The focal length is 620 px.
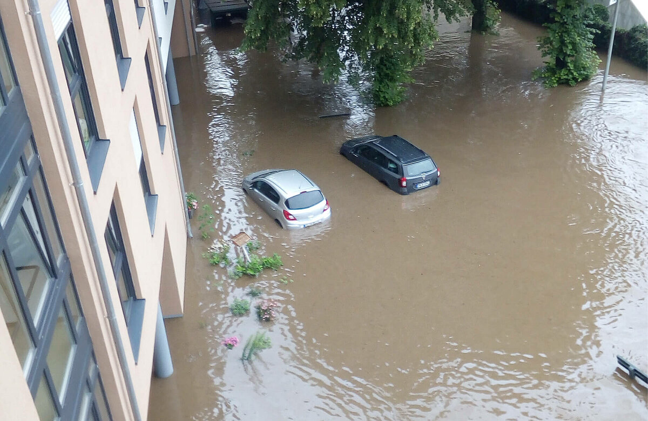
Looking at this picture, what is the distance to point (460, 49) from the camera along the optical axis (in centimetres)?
2569

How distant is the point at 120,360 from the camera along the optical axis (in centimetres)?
746

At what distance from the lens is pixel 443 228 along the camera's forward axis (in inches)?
584

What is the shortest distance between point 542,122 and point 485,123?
1.81 meters

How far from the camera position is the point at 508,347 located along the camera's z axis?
11.5 metres

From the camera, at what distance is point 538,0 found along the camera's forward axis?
83.3 ft

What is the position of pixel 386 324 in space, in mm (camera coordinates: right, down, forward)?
(1230, 2253, 12172)

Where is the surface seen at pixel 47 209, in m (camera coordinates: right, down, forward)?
(-2.63, -0.01, 5.87)

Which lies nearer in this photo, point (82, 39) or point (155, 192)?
point (82, 39)

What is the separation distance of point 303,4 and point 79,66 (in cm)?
1033

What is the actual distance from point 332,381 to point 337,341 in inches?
39.7

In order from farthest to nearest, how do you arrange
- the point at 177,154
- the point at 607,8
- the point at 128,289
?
the point at 607,8, the point at 177,154, the point at 128,289

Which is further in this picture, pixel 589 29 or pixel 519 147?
pixel 589 29

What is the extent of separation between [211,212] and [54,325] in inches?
404

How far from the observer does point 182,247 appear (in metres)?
13.9

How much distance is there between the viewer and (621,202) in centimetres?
1541

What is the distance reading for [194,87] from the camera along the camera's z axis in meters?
23.5

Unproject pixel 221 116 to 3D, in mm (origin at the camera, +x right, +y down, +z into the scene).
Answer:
(-3506, -3228, 21141)

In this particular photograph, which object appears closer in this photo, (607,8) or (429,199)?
(429,199)

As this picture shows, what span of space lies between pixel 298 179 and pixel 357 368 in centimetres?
573

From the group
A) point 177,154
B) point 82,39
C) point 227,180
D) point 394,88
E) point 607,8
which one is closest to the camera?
point 82,39

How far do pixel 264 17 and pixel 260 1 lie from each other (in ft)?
2.00

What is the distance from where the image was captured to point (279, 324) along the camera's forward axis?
484 inches
